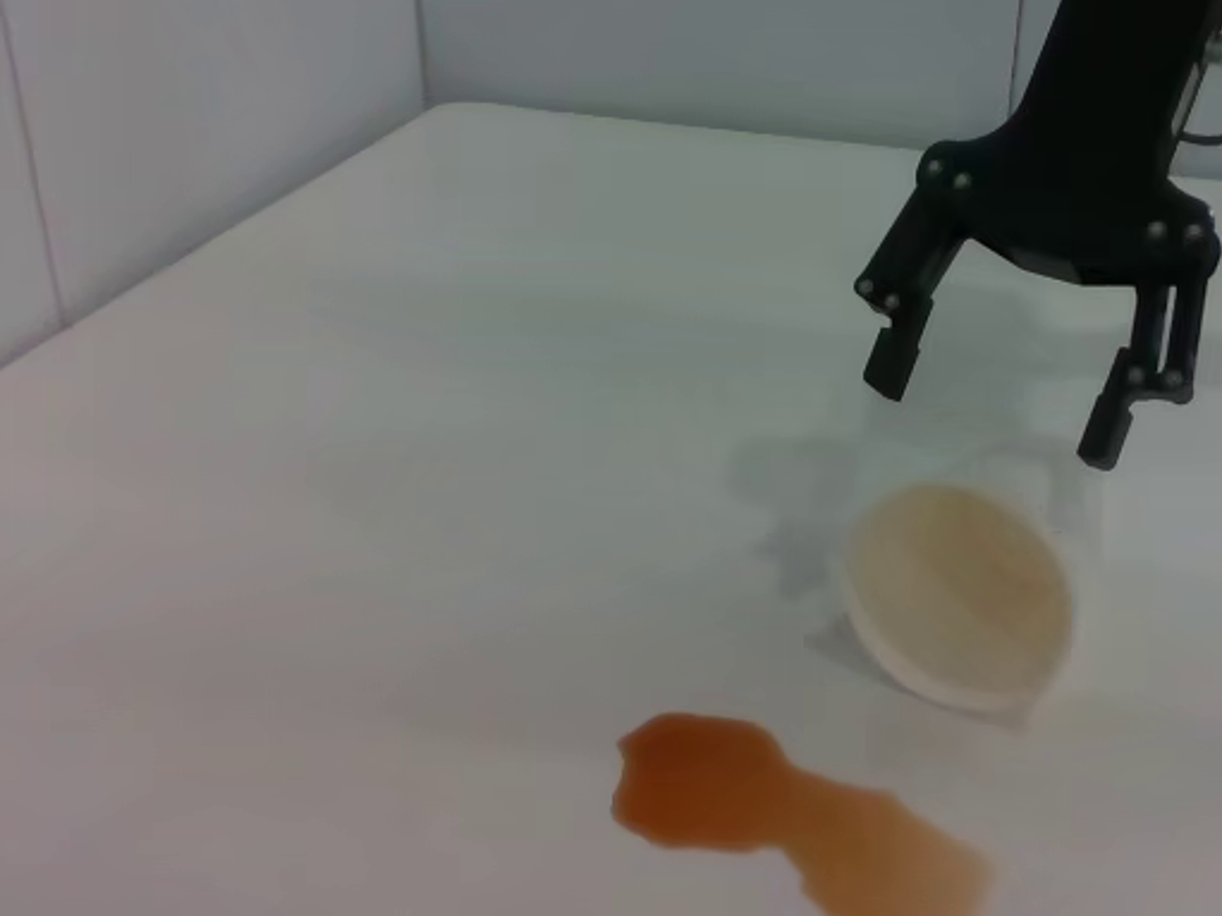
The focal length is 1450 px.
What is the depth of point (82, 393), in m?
0.584
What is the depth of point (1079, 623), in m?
0.476
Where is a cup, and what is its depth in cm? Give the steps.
Location: (969, 594)
Edge pixels: (852, 526), (1059, 664)
Size in the image = sqrt((1059 - 852)**2 + (664 - 526)**2) = 249 px
Physical size ~ 7.7 cm
Distance = focal length * physical size / size in the image = 1450 * 7.7 / 249 = 44.8 cm
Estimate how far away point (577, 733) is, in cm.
41.7
